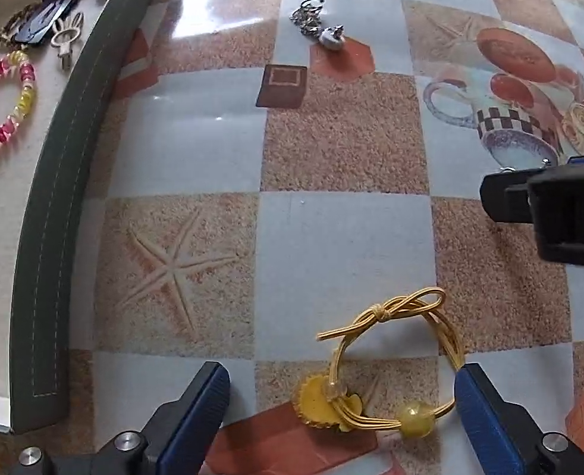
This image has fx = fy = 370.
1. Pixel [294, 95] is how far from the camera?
approx. 0.152 m
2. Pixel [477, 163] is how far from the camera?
approx. 0.140 m
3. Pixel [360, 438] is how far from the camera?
approx. 0.111 m
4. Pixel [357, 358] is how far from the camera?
approx. 0.120 m
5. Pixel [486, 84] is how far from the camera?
approx. 0.154 m
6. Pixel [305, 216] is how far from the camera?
approx. 0.135 m
